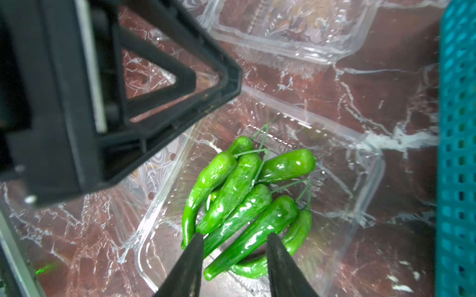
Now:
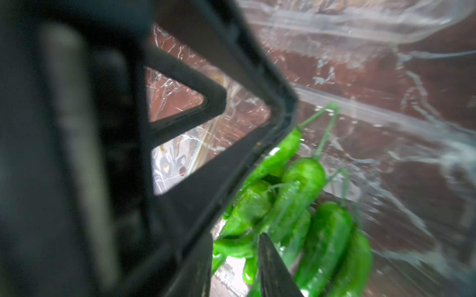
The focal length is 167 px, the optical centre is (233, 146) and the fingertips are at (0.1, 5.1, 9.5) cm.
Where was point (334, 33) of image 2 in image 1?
[286, 54]
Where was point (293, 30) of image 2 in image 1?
[260, 50]
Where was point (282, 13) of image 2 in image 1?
[250, 37]
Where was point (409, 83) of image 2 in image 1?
[342, 91]
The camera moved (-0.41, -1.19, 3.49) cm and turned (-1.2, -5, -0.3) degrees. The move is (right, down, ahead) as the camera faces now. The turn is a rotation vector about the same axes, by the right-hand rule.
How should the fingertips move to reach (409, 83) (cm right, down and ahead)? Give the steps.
Same point in image 1: (342, 91)
Lens distortion: small
Without the rotation = (342, 91) rotated by (1.2, 5, 0.3) degrees = (365, 84)
Parallax in x = 365 − 409 = -44 px
Pixels from centre = 365 − 233 = 132 px
Depth = (focal length × move right − pixels from centre × move ahead) ÷ parallax = (167 × (-0.41) − 132 × 3.49) ÷ (-44) = (-68.47 − 460.68) ÷ (-44) = -529.15 ÷ (-44) = 12.0 cm
Right of the camera ≈ 12.7 cm
Down from the camera ≈ -4.2 cm
From the fingertips = (right, down, depth) − fingertips = (12.7, -4.2, 12.0) − (0.1, 5.1, 9.5) = (12.6, -9.3, 2.5) cm
Would closing now pinch that exact spot? no
